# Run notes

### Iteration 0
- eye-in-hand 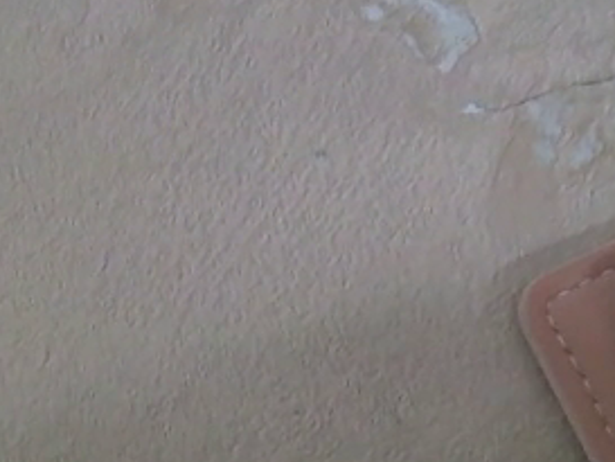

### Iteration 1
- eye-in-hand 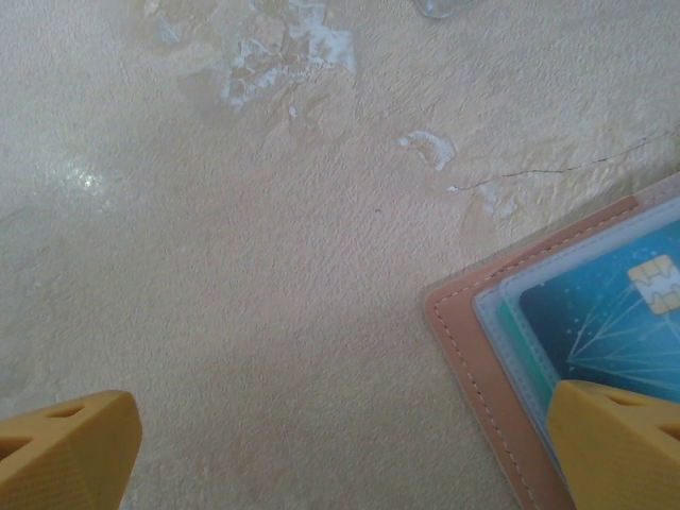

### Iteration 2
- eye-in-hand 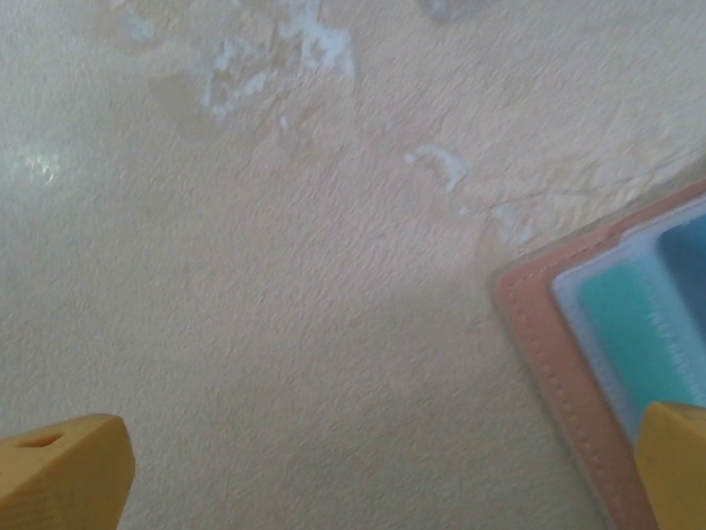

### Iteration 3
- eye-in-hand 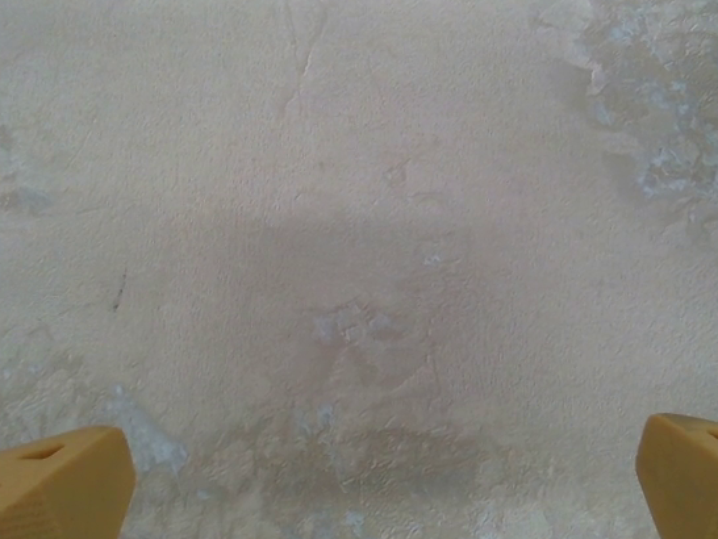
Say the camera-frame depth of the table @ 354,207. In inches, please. 7.4
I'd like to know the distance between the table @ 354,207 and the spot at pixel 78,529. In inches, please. 5.1
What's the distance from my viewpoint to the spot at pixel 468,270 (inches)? 7.0
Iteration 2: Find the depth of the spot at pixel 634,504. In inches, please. 4.3
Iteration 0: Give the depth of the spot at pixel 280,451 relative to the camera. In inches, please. 4.5
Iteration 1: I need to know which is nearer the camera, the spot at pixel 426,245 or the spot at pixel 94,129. spot at pixel 426,245
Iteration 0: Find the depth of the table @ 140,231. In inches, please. 4.7
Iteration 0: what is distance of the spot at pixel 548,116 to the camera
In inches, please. 4.5
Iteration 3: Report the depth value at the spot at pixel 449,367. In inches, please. 6.7
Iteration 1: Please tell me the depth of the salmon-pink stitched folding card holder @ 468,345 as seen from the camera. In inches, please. 4.2
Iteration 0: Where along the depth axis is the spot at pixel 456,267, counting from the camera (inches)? 4.5
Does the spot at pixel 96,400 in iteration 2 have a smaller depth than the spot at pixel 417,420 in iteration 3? Yep.
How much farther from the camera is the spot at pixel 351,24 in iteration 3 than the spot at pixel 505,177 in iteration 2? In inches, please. 3.5
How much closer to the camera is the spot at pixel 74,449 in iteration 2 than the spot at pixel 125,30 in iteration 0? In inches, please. 1.6
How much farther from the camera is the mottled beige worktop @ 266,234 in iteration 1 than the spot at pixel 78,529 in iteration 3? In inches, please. 1.4
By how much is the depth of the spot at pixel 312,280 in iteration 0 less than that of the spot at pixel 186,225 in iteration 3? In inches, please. 2.8
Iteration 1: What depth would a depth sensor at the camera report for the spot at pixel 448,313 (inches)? 4.2
